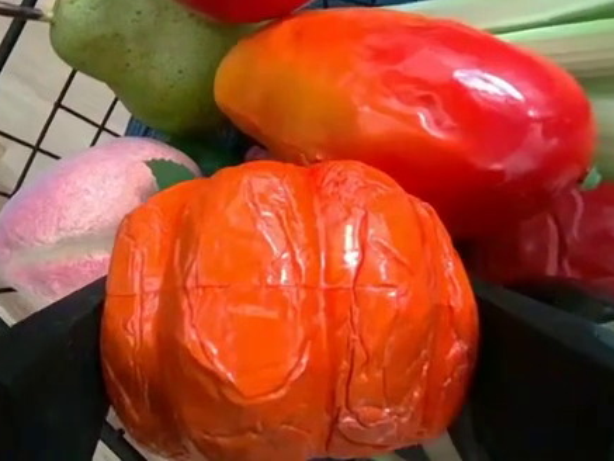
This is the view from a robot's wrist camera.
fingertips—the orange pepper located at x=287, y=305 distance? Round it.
Something like 4 centimeters.
